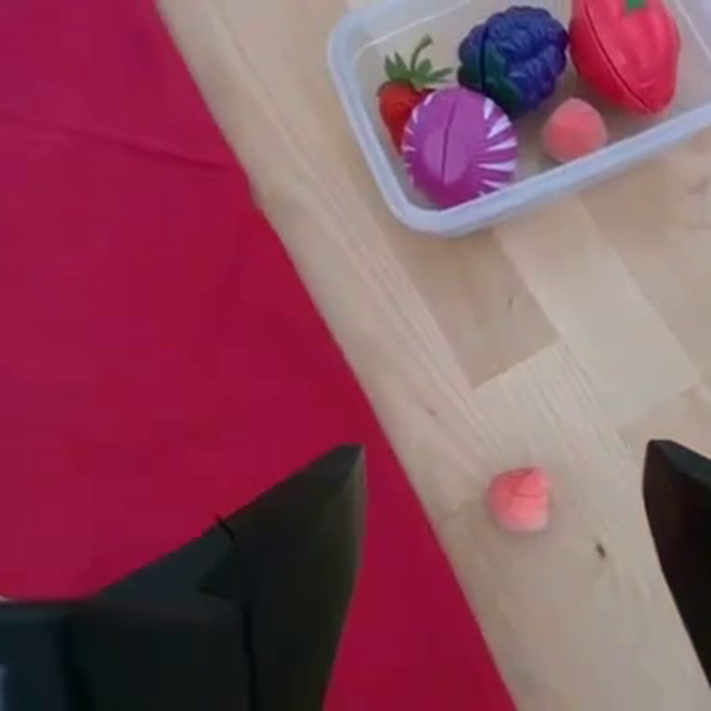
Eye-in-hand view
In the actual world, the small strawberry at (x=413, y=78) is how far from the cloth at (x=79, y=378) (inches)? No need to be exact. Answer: 9 inches.
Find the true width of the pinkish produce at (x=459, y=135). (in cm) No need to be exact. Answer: 5 centimeters.
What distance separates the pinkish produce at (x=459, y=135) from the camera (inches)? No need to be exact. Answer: 11 inches.
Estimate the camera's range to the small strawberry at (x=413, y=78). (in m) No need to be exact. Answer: 0.31 meters.
